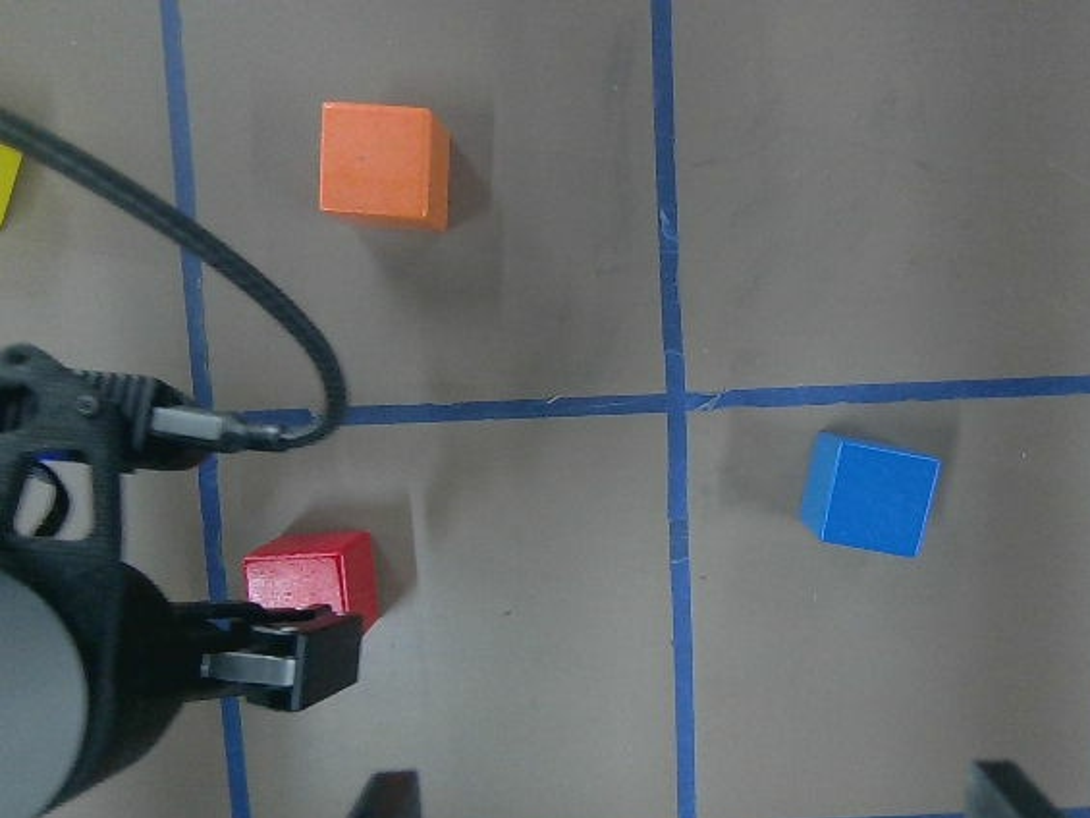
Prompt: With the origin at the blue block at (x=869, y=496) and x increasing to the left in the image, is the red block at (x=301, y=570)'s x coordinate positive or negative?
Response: positive

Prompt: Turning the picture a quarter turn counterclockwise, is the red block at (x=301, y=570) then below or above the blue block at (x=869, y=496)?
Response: below

